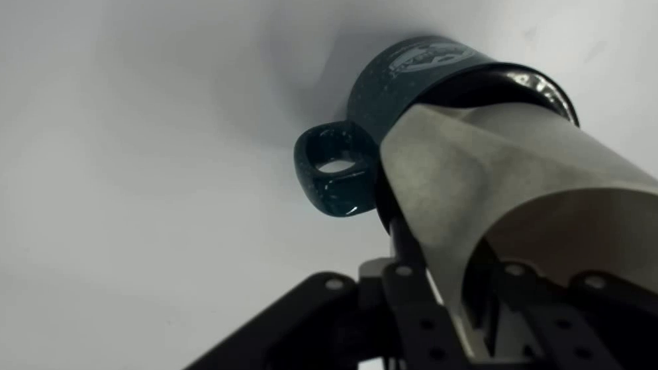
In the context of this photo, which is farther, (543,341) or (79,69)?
(79,69)

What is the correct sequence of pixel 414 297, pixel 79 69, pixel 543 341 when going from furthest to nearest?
pixel 79 69
pixel 414 297
pixel 543 341

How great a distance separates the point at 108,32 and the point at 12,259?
158 mm

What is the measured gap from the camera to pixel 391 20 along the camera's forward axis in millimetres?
277

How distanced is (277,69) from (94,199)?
136 mm

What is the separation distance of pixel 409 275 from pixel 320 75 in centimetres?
18.4

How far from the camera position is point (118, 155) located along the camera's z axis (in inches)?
11.33

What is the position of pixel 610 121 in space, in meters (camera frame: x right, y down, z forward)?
(0.197, -0.045, 0.333)

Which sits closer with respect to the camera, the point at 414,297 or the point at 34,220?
the point at 414,297

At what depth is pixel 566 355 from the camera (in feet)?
0.284

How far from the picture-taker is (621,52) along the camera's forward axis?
311 millimetres

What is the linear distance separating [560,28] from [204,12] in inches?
8.33

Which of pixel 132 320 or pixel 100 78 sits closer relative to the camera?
pixel 100 78

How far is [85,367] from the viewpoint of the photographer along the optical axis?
359mm

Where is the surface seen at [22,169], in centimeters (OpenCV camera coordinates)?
(-17.2, -0.9, 28.2)

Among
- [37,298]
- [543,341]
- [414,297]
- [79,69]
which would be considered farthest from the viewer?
[37,298]

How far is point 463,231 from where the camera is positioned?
5.62 inches

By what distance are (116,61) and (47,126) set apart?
0.054 m

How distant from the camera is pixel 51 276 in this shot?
318 mm

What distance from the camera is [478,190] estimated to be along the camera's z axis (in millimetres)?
145

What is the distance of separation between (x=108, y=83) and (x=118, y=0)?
44mm

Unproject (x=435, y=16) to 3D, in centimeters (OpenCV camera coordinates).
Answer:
(6.2, -9.8, 28.0)

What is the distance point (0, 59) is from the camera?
0.253m
